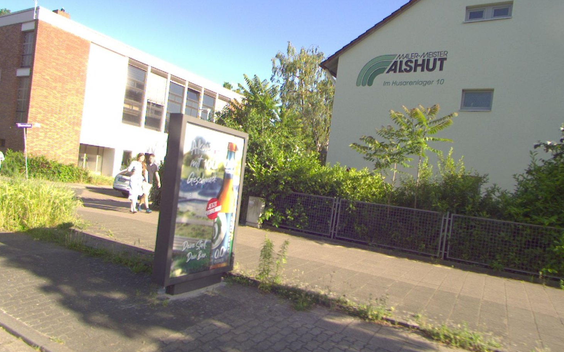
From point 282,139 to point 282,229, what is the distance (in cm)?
256

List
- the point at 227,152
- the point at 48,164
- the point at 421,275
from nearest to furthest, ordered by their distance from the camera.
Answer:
the point at 227,152 → the point at 421,275 → the point at 48,164

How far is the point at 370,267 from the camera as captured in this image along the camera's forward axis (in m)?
6.76

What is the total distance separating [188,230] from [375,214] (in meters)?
5.54

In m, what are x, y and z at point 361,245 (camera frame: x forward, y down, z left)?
(8.84, 1.56, -1.85)

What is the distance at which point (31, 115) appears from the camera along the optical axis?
949 inches

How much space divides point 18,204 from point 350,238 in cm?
691

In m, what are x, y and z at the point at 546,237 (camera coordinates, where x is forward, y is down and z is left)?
(7.32, 1.13, -5.05)

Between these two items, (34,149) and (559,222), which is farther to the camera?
(34,149)

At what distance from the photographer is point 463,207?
26.9 ft

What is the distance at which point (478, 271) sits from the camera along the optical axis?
7574mm

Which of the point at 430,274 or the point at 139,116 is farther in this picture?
the point at 139,116

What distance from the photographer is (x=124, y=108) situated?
30148 mm

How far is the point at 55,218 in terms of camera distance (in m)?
7.21

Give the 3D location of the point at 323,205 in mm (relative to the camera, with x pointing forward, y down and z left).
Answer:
(9676, 720, -1041)

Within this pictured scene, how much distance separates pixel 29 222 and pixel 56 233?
0.77 m

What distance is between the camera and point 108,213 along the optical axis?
10.1m

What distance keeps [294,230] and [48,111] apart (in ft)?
73.1

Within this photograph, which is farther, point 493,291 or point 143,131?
point 143,131

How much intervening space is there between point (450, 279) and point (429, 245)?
1847 millimetres

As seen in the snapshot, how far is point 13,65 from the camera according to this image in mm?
25264

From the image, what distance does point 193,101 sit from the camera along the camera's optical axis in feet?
120

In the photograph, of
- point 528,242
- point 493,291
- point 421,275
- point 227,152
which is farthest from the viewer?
point 528,242
